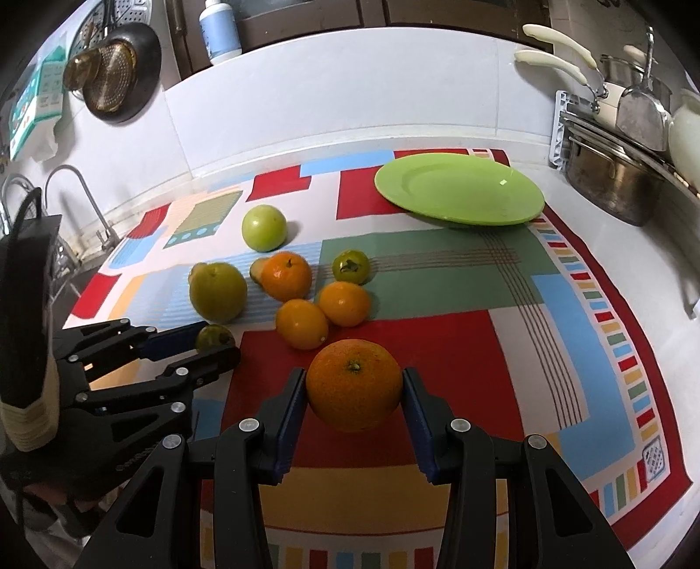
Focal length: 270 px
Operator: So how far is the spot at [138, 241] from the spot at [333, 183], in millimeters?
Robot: about 383 millimeters
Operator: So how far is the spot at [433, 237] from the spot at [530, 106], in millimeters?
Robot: about 393 millimeters
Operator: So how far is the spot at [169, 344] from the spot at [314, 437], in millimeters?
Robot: about 110 millimeters
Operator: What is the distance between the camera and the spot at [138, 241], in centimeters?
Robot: about 38.0 centimeters
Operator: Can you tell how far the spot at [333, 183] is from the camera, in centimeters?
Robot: about 36.9 centimeters
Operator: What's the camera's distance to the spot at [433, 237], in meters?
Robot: about 0.250 meters
